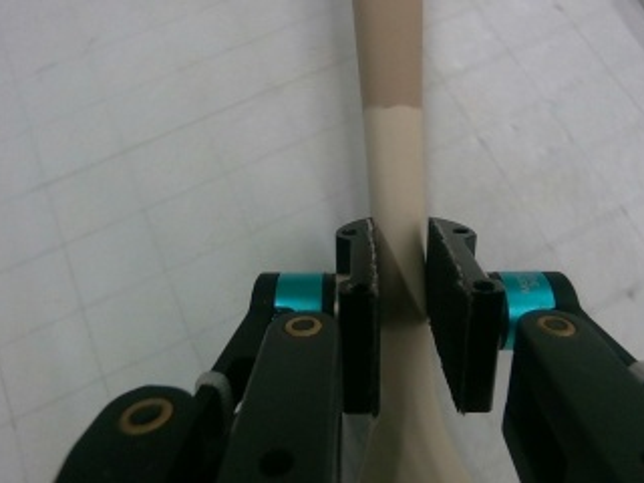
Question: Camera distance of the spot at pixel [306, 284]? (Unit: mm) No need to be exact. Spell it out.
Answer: seventy-eight millimetres

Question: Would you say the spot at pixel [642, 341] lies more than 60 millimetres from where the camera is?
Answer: yes

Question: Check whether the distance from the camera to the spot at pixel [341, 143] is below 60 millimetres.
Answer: no

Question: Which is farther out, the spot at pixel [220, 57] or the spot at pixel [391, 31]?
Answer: the spot at pixel [220, 57]

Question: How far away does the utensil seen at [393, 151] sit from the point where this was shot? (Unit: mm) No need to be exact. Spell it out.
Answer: ninety-seven millimetres

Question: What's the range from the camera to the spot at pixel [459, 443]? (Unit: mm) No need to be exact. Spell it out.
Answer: ninety-one millimetres

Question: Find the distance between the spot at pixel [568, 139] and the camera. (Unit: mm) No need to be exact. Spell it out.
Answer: one hundred twenty-one millimetres

